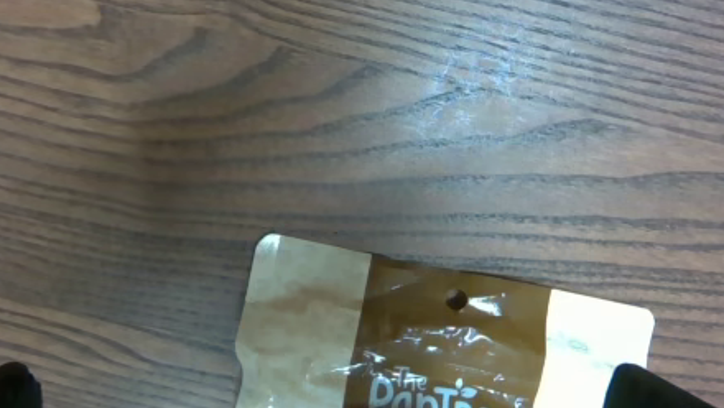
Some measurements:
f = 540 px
I want to know how far the spot at pixel column 140, row 277 is from the camera.
A. 8.2 centimeters B. 5.2 centimeters C. 12.9 centimeters D. 20.4 centimeters
D
More than 8.2 centimeters between the camera and the spot at pixel column 683, row 97?
A. Yes B. No
A
How far is the spot at pixel column 125, row 245 from me, looking through this camera?
A. 20.1 centimeters B. 4.4 centimeters C. 9.4 centimeters
A
Compute the depth of the spot at pixel column 688, row 387 in camera coordinates.
A. 34.8 centimeters B. 54.5 centimeters C. 85.2 centimeters D. 22.3 centimeters
D
